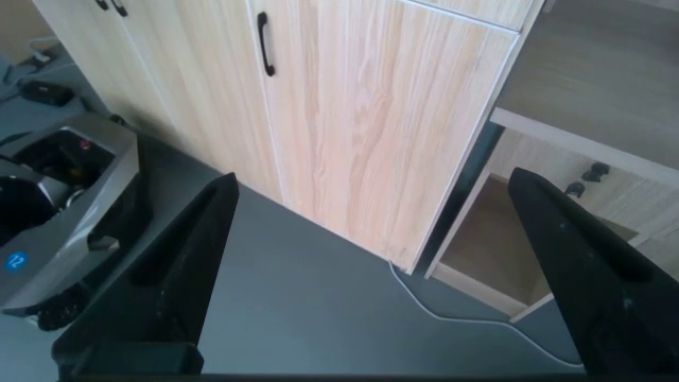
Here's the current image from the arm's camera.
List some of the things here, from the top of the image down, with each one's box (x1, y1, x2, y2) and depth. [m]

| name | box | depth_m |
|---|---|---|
| light wooden cabinet | [253, 0, 517, 268] | 0.637 |
| light wooden cabinet | [34, 0, 185, 150] | 0.934 |
| light wooden cabinet | [118, 0, 282, 203] | 0.767 |
| light wooden cabinet | [426, 0, 679, 320] | 0.549 |
| black power adapter | [19, 81, 74, 107] | 1.303 |

